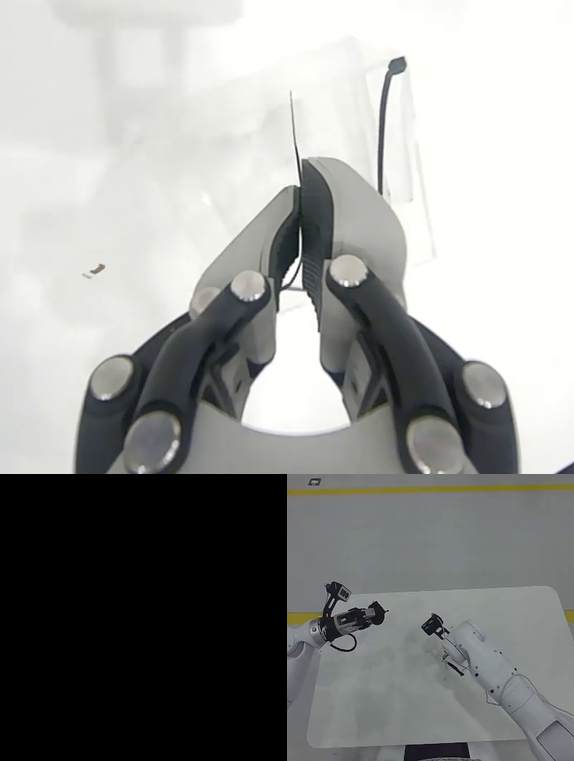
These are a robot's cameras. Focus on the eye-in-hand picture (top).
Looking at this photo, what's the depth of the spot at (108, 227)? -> Maybe 17.7 centimetres.
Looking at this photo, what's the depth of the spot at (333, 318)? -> Maybe 8.8 centimetres.
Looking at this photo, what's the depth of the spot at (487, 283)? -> Maybe 24.4 centimetres.
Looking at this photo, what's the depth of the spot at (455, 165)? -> Maybe 18.6 centimetres.
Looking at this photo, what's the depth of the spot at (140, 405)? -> Maybe 6.9 centimetres.
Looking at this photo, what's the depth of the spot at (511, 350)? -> Maybe 29.2 centimetres.
